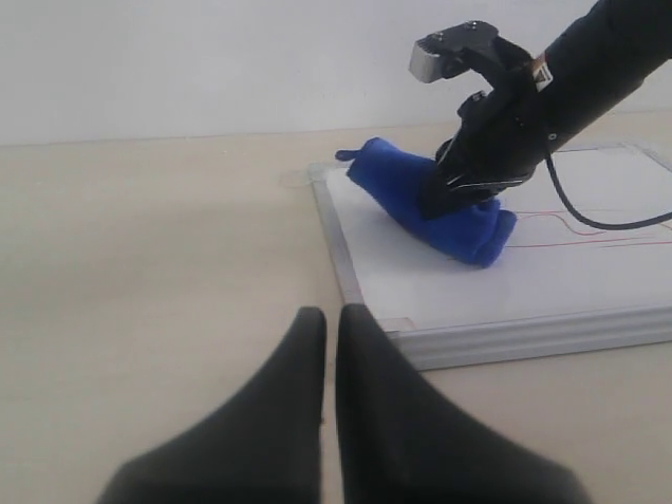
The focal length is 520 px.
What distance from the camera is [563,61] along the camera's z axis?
1.057 ft

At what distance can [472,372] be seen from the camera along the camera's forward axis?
0.347m

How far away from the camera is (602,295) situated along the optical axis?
0.401 m

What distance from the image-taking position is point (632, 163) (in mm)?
585

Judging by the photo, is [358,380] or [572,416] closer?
[358,380]

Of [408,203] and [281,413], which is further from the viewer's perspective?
[408,203]

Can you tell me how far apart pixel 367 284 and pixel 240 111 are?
1.172 feet

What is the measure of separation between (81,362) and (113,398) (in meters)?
0.044

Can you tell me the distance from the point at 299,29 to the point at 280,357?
0.599m

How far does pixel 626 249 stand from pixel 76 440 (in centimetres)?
43.7

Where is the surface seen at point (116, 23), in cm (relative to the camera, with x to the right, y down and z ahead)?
(-25.0, -26.1, 58.8)

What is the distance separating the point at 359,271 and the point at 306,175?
0.194 meters

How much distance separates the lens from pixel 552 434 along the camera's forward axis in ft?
1.004

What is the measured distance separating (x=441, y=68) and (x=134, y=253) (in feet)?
0.993

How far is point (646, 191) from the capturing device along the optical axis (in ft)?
1.739

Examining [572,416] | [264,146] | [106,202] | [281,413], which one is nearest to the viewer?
[281,413]

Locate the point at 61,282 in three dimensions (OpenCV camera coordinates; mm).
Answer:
(-225, 25, 431)

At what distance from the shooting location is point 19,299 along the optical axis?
41.5 cm

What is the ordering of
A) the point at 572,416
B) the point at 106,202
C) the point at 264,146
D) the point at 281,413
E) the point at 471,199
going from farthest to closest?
1. the point at 264,146
2. the point at 106,202
3. the point at 471,199
4. the point at 572,416
5. the point at 281,413

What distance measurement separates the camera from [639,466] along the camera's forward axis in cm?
29.0

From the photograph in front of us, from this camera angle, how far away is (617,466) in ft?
0.952

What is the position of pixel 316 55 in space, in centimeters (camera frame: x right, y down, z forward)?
(-2.4, -24.5, 63.9)

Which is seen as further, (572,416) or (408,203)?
(408,203)
